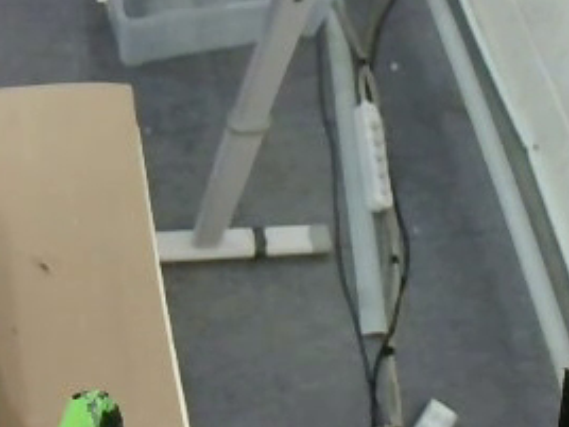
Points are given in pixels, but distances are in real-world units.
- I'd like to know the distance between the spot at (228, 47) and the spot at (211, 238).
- Roughly 0.52 m
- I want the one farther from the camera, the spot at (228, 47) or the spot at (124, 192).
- The spot at (228, 47)
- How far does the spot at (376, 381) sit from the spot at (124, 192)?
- Roughly 1.04 m
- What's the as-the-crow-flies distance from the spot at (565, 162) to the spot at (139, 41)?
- Roughly 0.96 m
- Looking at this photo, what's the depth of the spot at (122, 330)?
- Roughly 0.47 m
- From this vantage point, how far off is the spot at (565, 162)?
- Roughly 1.60 m
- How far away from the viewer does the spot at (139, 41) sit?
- Roughly 1.61 m
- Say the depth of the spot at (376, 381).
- Roughly 1.45 m
